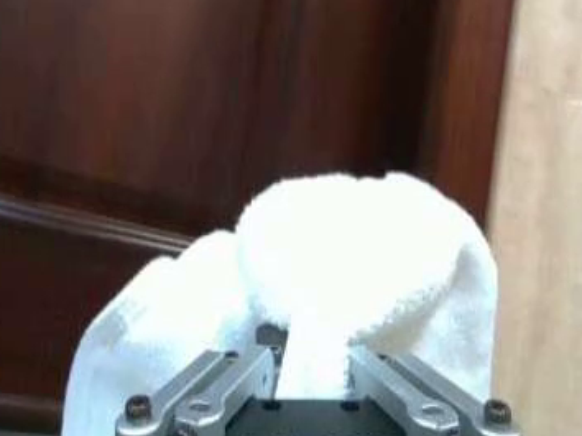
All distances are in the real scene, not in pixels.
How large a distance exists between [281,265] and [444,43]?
0.431 meters

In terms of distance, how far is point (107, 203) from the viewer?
58.9 centimetres

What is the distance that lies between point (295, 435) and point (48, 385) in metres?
0.521

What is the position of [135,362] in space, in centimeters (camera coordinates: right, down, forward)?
(-5.9, 4.1, 20.4)

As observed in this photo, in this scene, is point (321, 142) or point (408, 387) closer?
point (408, 387)

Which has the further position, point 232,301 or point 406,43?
point 406,43

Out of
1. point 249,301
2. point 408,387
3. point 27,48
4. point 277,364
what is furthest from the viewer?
point 27,48

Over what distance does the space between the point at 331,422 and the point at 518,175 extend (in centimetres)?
52.8

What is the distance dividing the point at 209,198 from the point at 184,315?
41.5 centimetres

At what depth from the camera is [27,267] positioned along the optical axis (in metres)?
0.565

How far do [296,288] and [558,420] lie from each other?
0.522m

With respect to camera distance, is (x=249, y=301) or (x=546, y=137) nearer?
(x=249, y=301)

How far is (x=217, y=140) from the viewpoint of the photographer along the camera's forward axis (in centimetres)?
62.0

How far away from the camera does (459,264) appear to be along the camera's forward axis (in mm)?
234

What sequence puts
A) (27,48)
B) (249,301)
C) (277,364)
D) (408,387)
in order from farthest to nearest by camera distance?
(27,48), (249,301), (277,364), (408,387)

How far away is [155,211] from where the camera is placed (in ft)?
1.980

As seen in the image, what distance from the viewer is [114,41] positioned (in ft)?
1.916

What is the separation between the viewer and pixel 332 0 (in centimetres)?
63.1

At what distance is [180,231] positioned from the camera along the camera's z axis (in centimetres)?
61.0

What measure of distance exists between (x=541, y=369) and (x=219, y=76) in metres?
0.434

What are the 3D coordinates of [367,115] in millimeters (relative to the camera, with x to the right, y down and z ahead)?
(89, -91, 628)

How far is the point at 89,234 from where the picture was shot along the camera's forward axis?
58.2cm

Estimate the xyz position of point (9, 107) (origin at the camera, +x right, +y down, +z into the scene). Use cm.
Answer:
(-30.4, -8.9, 55.6)
